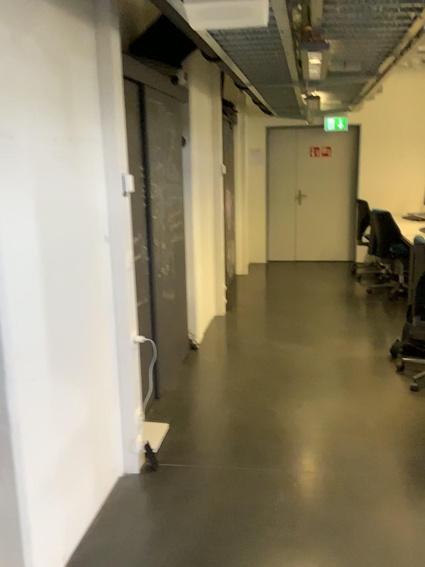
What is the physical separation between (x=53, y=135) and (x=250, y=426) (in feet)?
6.97

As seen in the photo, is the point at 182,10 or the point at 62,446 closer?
the point at 182,10

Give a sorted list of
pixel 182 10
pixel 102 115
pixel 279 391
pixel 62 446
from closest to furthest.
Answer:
pixel 182 10, pixel 62 446, pixel 102 115, pixel 279 391

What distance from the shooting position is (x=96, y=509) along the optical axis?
2.77 meters

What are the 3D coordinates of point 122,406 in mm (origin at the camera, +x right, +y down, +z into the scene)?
(-437, 596, 2953)

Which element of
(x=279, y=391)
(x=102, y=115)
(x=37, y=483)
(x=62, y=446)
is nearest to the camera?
(x=37, y=483)

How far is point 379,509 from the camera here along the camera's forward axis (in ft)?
8.98

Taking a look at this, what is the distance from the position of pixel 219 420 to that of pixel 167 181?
1609mm

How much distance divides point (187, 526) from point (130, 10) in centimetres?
254

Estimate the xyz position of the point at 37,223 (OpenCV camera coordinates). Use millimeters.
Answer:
(-616, -209, 2155)

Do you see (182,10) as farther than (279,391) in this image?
No

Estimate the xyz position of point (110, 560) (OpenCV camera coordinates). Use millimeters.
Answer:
(-412, 1122, 2455)

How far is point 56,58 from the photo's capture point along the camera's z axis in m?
2.31

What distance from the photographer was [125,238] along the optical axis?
2950 mm

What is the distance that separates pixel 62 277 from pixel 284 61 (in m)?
1.80

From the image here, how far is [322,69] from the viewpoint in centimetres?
386

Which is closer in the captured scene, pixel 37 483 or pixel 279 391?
pixel 37 483

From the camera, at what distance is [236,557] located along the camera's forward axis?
2448 mm

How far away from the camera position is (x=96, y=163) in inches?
109

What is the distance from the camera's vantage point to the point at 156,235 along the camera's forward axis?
3.95 meters

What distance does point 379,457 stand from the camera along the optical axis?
10.5 ft

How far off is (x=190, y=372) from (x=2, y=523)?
2516mm

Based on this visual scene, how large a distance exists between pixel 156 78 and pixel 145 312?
1465mm
